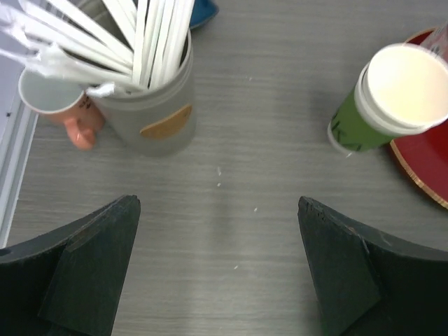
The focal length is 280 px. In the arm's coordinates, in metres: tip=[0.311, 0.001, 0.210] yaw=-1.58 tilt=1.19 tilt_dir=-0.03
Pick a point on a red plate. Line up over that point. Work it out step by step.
Red plate: at (421, 154)
Spot straight below the gripper: (211, 233)
Gap right in the picture ≈ 0.285 m
Gap up in the picture ≈ 0.106 m
Picture right, in the arm's axes = (cos(yaw), sin(yaw)) = (cos(-1.58), sin(-1.58)) = (-0.009, -1.000)
Picture up, in the arm's axes = (-sin(yaw), cos(yaw)) = (1.000, -0.009)
Move = gap right * picture right + gap up * picture up = 0.285 * (-0.009, -1.000) + 0.106 * (1.000, -0.009) = (0.103, -0.286) m
Target = tip + move = (0.311, 0.001) + (0.103, -0.286) = (0.414, -0.285) m
Distance to move = sqrt(0.103^2 + (-0.286)^2) = 0.304 m
Lined up before the move (within 0.02 m)? 0.304 >= 0.02, so no
